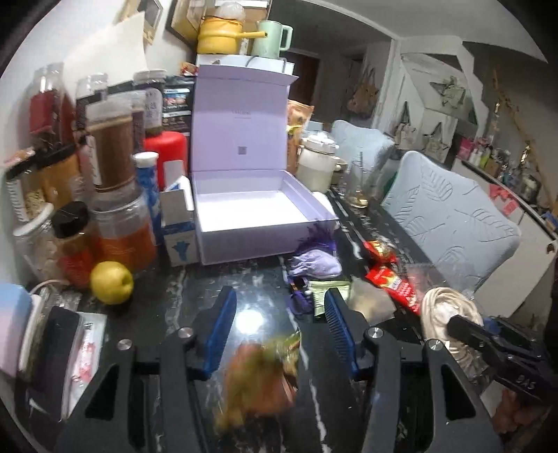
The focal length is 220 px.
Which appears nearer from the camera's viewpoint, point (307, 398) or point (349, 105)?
point (307, 398)

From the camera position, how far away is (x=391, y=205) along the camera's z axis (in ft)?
1.976

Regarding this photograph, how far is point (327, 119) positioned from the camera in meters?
3.135

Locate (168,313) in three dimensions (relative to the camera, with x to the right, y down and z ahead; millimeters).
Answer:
(-131, 93, 221)

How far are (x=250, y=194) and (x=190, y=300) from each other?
0.301m

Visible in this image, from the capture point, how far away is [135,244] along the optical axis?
0.225m

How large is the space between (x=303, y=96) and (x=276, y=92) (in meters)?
3.710

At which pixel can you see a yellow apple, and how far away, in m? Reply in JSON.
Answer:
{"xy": [112, 282], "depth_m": 0.186}

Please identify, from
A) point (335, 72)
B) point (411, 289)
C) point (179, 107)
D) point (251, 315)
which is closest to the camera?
point (251, 315)

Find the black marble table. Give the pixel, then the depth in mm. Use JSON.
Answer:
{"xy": [209, 289], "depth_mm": 265}

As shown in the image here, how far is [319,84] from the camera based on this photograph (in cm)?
314.0

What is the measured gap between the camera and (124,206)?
0.651 ft

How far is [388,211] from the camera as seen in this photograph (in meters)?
0.611

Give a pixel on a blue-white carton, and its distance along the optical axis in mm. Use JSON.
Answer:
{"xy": [178, 223], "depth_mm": 246}

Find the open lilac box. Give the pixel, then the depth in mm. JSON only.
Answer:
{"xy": [251, 216], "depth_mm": 415}

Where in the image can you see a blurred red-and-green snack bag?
(262, 376)

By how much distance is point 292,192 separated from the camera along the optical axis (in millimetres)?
487

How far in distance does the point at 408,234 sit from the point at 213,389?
544 millimetres

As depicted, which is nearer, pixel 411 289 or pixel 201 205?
pixel 411 289

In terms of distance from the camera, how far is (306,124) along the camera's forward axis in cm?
47.3

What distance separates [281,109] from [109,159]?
411mm

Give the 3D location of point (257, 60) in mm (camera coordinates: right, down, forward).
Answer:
(-105, -903, 821)
